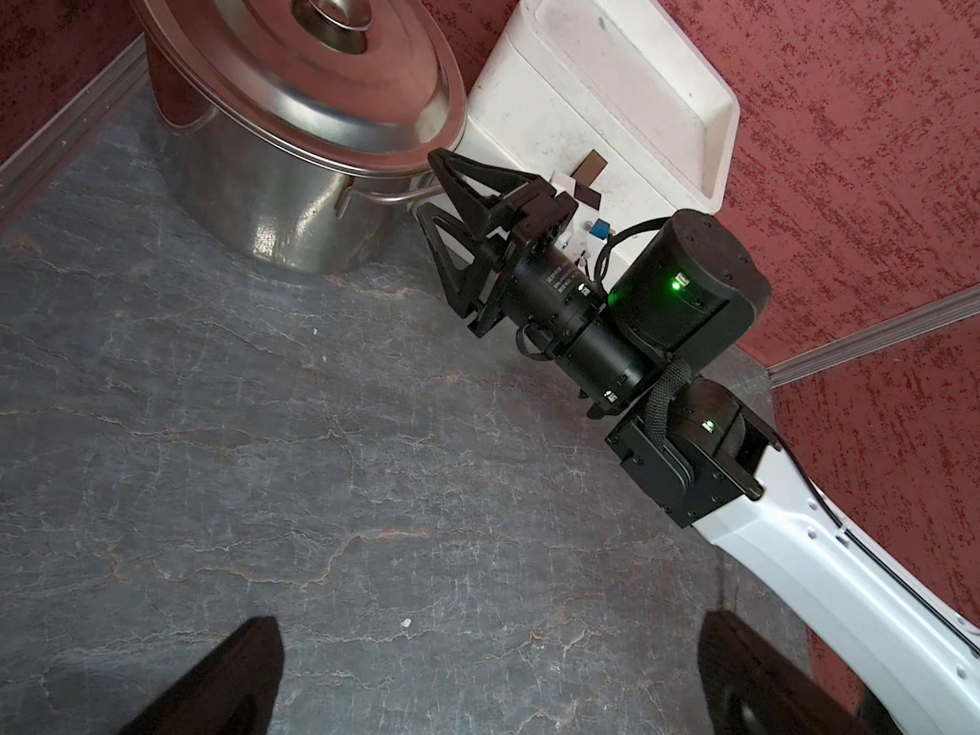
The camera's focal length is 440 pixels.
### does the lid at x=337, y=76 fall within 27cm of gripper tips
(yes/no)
no

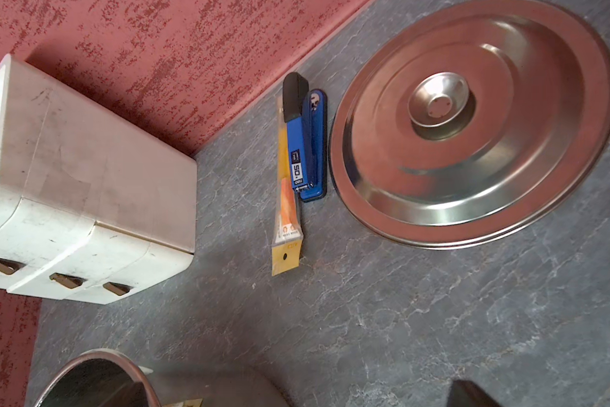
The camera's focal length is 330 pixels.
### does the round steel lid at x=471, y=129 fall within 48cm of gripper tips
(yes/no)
yes

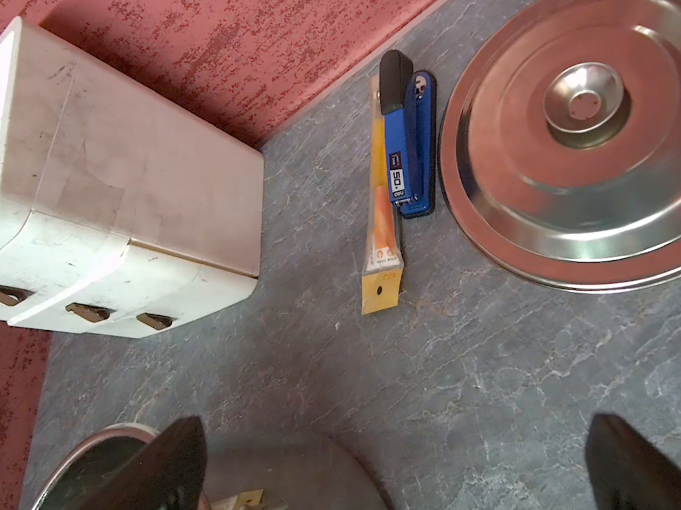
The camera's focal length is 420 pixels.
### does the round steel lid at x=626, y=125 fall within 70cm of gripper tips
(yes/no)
yes

